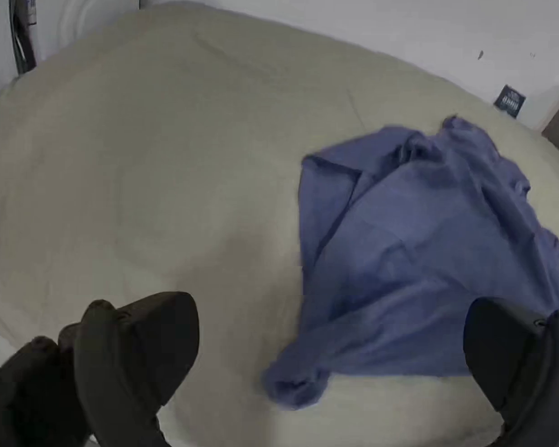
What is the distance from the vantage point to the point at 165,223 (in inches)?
10.34

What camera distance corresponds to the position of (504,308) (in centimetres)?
6.0

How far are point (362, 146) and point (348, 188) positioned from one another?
8.8 cm

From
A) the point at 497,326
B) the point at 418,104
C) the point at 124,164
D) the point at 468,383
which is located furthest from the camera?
the point at 418,104

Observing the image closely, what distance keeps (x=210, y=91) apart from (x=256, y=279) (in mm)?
329

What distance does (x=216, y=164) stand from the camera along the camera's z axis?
314 millimetres

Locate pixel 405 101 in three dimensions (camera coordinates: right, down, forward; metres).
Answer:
(0.309, -0.305, 0.534)

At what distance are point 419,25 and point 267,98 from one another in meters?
0.863

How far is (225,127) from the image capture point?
35.2cm

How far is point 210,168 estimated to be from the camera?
310 millimetres

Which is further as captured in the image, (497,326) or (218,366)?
(218,366)

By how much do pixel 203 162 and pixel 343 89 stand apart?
36.6 cm

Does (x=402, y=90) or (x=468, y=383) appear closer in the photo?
(x=468, y=383)

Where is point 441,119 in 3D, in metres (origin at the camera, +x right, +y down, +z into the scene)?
(0.407, -0.259, 0.520)

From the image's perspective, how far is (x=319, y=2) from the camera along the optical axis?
74.6cm

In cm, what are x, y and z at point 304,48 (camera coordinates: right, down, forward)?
(5.2, -50.1, 62.1)

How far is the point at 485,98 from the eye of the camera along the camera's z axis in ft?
2.819

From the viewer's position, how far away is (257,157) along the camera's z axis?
33.0cm

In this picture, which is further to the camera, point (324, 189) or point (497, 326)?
point (324, 189)

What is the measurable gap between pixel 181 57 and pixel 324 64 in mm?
359

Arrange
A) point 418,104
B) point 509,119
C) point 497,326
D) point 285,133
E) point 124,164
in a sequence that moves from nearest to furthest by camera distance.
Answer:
point 497,326
point 124,164
point 285,133
point 418,104
point 509,119

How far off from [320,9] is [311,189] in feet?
3.058

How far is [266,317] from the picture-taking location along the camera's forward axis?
0.231m
